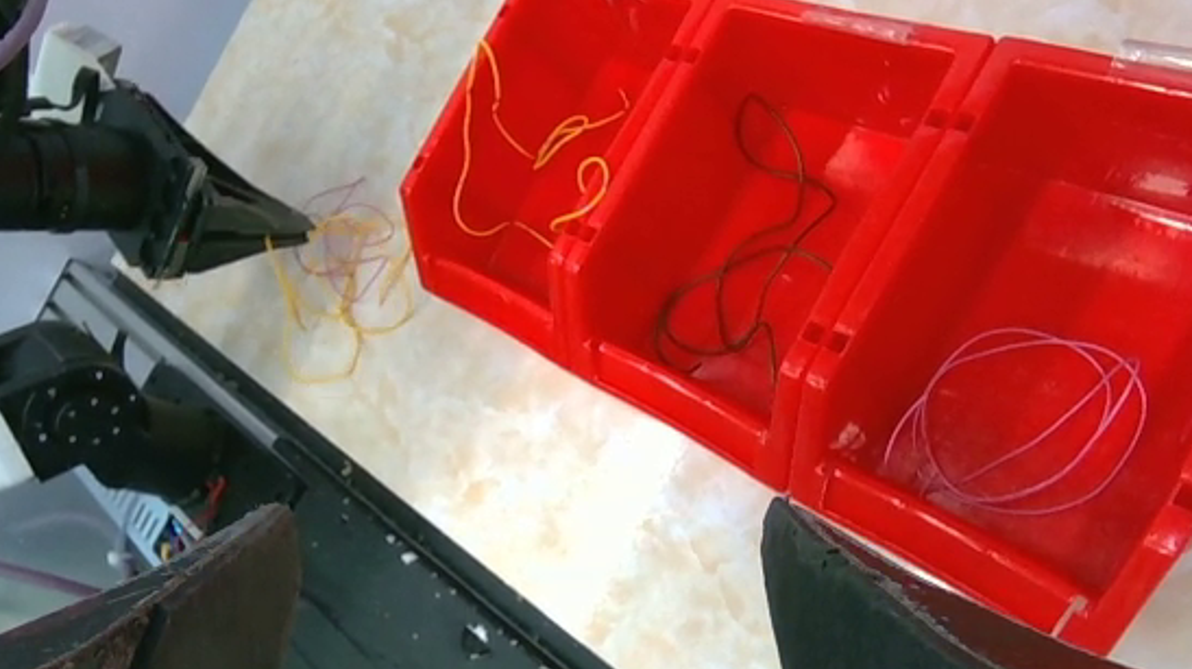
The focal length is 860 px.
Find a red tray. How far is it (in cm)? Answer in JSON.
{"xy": [866, 90], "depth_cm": 35.7}
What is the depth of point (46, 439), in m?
0.46
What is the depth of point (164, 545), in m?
0.59
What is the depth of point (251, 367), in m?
0.59
